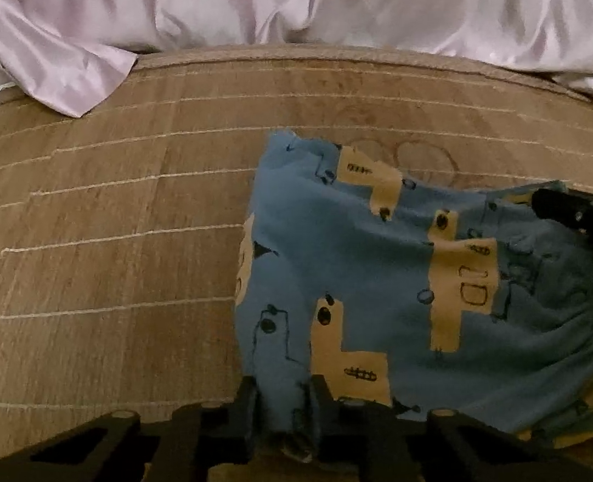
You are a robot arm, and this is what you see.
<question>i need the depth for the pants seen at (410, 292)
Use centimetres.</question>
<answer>18.6 centimetres</answer>
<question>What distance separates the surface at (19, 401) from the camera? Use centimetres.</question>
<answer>16.9 centimetres</answer>
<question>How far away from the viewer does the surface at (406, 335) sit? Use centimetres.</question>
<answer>17.5 centimetres</answer>
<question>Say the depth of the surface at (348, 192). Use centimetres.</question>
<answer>22.1 centimetres</answer>
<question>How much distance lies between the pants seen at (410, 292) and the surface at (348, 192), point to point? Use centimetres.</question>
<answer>6.7 centimetres</answer>
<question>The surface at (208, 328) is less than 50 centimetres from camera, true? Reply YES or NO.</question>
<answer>YES</answer>
